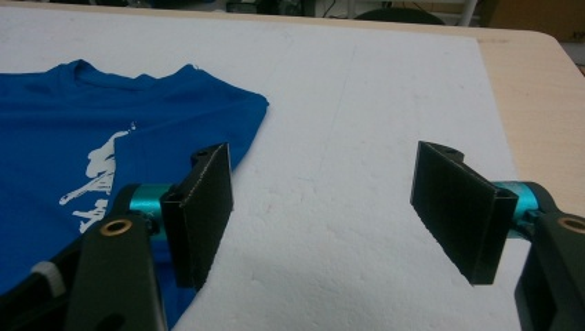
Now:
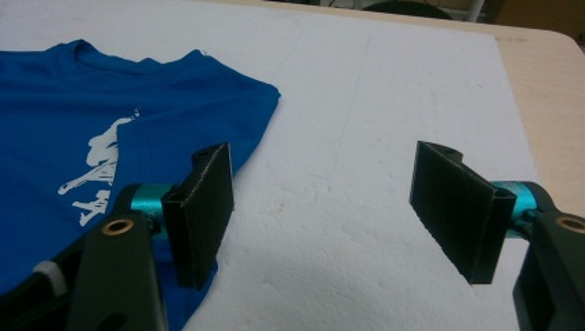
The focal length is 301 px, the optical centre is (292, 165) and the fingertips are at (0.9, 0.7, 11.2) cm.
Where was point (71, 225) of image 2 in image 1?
[70, 232]
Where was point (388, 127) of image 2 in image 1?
[372, 130]
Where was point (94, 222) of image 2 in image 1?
[93, 227]
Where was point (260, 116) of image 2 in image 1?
[249, 125]
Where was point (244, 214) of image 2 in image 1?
[234, 216]
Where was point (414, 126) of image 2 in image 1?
[397, 127]
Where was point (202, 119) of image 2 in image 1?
[194, 129]
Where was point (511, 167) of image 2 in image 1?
[490, 163]
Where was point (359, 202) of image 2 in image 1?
[343, 201]
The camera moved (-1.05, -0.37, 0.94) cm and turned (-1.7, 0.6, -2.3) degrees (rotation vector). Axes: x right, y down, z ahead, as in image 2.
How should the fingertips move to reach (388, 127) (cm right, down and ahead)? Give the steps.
Same point in image 1: (372, 130)
Lens distortion: small
Without the rotation = (372, 130) rotated by (1.7, -0.6, 2.3) degrees = (370, 124)
Disparity in x = 370 − 388 = -18 px
Pixels from centre = 370 − 292 = 78 px
Depth = (focal length × move right − pixels from centre × move ahead) ÷ disparity = (301 × (-1.05) − 78 × 0.94) ÷ (-18) = (-316.05 − 73.32) ÷ (-18) = -389.37 ÷ (-18) = 21.6 cm
Right of the camera = (x − centre x) × depth ÷ focal length = (388 − 292) × 21.6 ÷ 301 = 6.9 cm
Down from the camera = (y − centre y) × depth ÷ focal length = (127 − 165) × 21.6 ÷ 301 = -2.7 cm
From the fingertips = (right, down, depth) − fingertips = (6.9, -2.7, 21.6) − (0.9, 0.7, 11.2) = (6.0, -3.4, 10.4) cm
Between the fingers? no
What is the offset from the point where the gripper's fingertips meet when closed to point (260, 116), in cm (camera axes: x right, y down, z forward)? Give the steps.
Same point in image 1: (249, 125)
Lens distortion: small
Without the rotation = (249, 125) rotated by (1.7, -0.6, 2.3) degrees = (247, 114)
Disparity in x = 247 − 260 = -13 px
Pixels from centre = 247 − 292 = -45 px
Depth = (focal length × move right − pixels from centre × move ahead) ÷ disparity = (301 × (-1.05) − (-45) × 0.94) ÷ (-13) = (-316.05 − (-42.3)) ÷ (-13) = -273.75 ÷ (-13) = 21.1 cm
Right of the camera = (x − centre x) × depth ÷ focal length = (260 − 292) × 21.1 ÷ 301 = -2.2 cm
Down from the camera = (y − centre y) × depth ÷ focal length = (116 − 165) × 21.1 ÷ 301 = -3.4 cm
From the fingertips = (right, down, depth) − fingertips = (-2.2, -3.4, 21.1) − (0.9, 0.7, 11.2) = (-3.1, -4.1, 9.9) cm
Between the fingers? no
